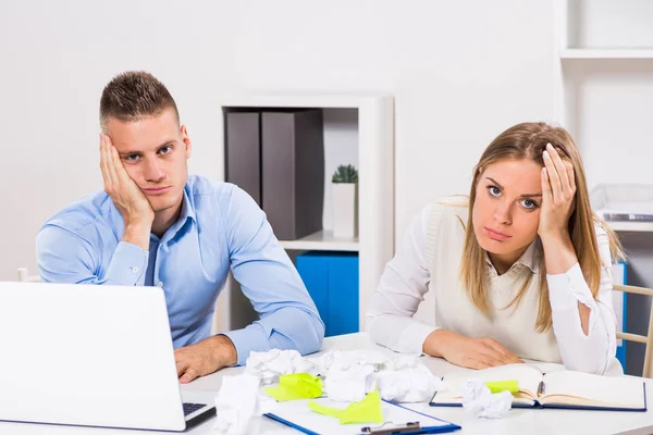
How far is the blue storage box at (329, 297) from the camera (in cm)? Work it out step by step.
Edges: (327, 251), (327, 336)
Actual size ≈ 18.5 cm
Size in pixels = 336 - 251 = 85 px
Focal length ≈ 1480 px
Distance = focal length · actual size / size in pixels = 1480 · 18.5 / 85 = 322.1 cm
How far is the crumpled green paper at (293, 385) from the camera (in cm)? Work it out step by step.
Edges: (264, 389), (322, 384)
Actual size ≈ 8.1 cm
Size in pixels = √((322 - 264)² + (389 - 384)²) = 58 px
Distance = focal length · actual size / size in pixels = 1480 · 8.1 / 58 = 206.7 cm
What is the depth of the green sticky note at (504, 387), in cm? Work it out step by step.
Edges: (486, 386), (518, 385)
Actual size ≈ 4.4 cm
Size in pixels = √((518 - 486)² + (386 - 385)²) = 32 px
Distance = focal length · actual size / size in pixels = 1480 · 4.4 / 32 = 203.5 cm
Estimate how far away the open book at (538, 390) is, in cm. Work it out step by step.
Edges: (440, 384), (644, 389)
Actual size ≈ 28.3 cm
Size in pixels = √((644 - 440)² + (389 - 384)²) = 204 px
Distance = focal length · actual size / size in pixels = 1480 · 28.3 / 204 = 205.3 cm
